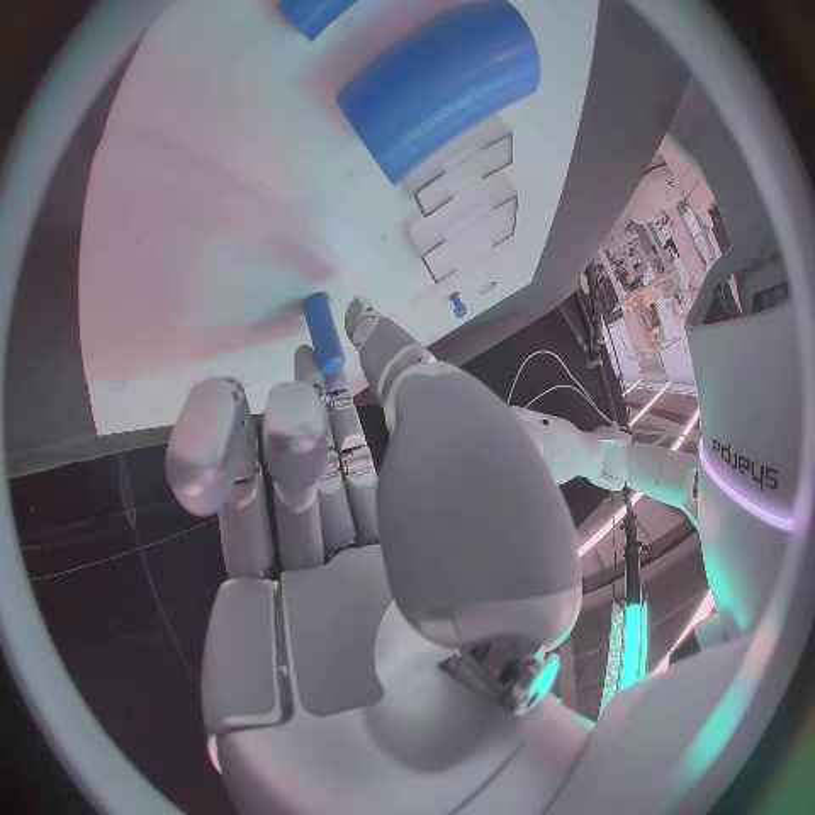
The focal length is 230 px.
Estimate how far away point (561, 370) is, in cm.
62.2
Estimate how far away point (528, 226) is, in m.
0.170
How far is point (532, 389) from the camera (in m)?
0.643
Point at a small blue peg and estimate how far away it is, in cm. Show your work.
Location: (321, 333)
Edges: (314, 295), (334, 375)
Apparent size = √((334 - 314)² + (375 - 295)²) = 82 px
True size ≈ 4.7 cm
Distance from the camera = focal length · true size / apparent size = 230 · 4.7 / 82 = 13.2 cm
